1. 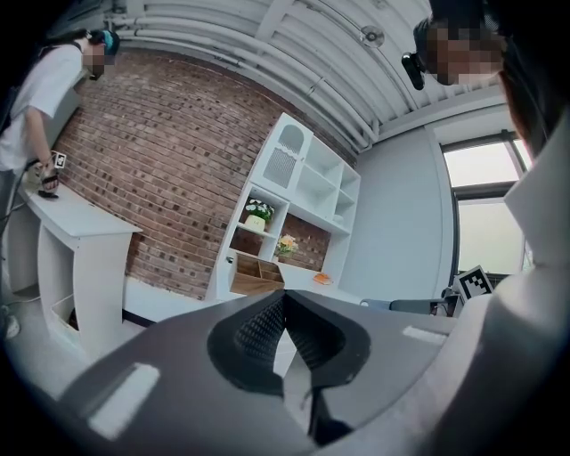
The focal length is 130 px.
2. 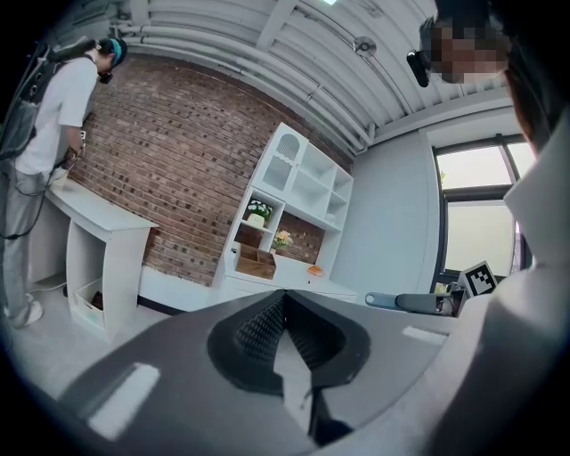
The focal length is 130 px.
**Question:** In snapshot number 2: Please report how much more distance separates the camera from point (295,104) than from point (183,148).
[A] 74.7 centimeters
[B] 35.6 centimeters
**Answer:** B

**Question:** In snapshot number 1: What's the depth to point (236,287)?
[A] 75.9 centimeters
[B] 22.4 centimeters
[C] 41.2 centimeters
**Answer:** C

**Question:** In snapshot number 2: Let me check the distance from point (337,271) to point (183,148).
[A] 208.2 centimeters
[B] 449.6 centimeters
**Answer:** A

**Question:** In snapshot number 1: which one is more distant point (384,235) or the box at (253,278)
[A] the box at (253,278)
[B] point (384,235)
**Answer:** B

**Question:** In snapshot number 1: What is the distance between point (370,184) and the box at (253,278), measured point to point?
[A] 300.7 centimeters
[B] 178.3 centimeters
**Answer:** B

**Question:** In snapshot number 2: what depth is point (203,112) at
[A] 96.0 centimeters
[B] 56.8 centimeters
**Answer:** A

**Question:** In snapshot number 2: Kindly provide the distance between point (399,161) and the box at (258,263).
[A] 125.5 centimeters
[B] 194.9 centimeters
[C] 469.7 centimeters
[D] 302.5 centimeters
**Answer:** B

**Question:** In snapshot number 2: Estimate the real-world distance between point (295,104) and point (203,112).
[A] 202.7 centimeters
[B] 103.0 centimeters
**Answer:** B

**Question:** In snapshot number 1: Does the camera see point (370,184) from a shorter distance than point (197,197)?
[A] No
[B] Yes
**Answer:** A

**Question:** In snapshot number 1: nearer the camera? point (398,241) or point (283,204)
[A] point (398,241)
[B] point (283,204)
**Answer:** B

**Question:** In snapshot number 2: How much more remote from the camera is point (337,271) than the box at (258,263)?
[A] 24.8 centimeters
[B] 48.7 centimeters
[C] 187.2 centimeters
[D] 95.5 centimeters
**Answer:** D

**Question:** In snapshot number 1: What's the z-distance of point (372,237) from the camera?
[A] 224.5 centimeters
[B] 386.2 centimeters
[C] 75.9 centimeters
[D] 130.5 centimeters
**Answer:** D

